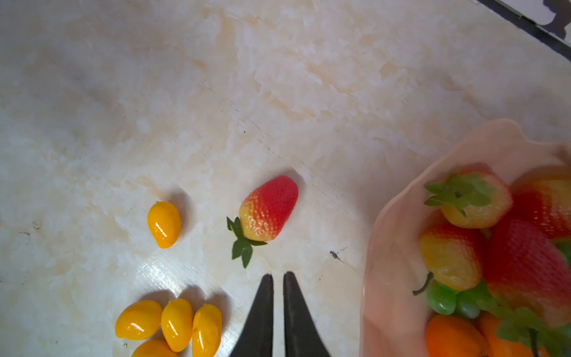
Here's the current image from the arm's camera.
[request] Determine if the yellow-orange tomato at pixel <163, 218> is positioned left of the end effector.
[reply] yes
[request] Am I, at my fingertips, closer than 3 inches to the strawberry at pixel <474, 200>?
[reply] no
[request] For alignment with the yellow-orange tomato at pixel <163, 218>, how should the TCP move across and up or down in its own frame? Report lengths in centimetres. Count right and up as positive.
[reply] (-10.3, -2.5)
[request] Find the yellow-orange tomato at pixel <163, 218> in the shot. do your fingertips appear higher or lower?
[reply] lower
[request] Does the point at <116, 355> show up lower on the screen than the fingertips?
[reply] yes
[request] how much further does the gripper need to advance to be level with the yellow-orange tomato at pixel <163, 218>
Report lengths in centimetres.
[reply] 7.7
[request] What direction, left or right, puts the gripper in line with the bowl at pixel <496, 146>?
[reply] right
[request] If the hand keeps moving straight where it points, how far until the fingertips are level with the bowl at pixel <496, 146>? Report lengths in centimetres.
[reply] 7.4
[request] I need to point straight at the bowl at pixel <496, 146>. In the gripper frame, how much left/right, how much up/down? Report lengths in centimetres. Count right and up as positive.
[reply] (15.5, 3.9)
